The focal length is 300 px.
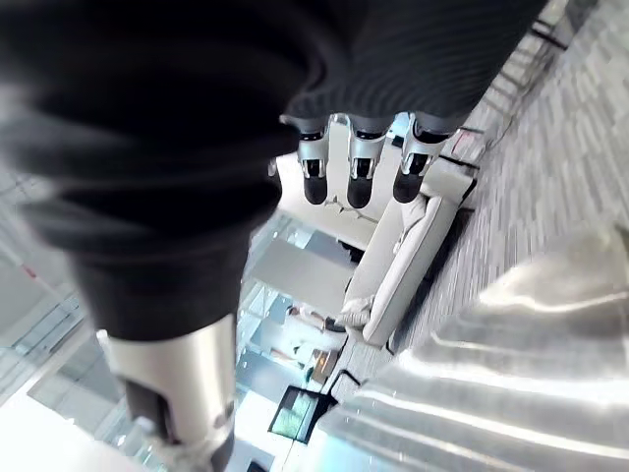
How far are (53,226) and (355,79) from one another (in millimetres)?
71

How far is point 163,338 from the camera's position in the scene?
63 millimetres

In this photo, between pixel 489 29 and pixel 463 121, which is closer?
pixel 489 29

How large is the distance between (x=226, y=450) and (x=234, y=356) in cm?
3.3

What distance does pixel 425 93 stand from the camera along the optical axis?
0.272ft

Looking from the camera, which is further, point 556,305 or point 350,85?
point 556,305

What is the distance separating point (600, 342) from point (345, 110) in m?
0.262

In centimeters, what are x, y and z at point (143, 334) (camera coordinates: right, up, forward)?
(-3.4, -1.8, 6.2)

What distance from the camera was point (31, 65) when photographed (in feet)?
0.129

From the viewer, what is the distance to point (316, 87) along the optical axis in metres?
0.069

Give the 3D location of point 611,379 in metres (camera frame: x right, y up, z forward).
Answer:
(0.200, -0.086, 0.190)

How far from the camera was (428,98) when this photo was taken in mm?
85

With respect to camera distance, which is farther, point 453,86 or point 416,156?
point 416,156

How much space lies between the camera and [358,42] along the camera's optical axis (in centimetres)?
6.2

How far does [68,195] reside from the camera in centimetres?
5.1

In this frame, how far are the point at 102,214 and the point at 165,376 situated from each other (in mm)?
38

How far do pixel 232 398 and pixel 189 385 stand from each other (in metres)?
0.016

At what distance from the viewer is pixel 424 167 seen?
16.0 centimetres

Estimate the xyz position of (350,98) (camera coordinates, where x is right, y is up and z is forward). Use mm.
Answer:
(12, 41, 81)

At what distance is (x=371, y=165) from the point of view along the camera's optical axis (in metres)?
0.174

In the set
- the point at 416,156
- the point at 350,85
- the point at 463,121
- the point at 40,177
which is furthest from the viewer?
the point at 416,156

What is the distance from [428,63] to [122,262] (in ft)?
0.266

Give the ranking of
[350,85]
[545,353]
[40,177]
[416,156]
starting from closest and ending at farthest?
1. [40,177]
2. [350,85]
3. [416,156]
4. [545,353]
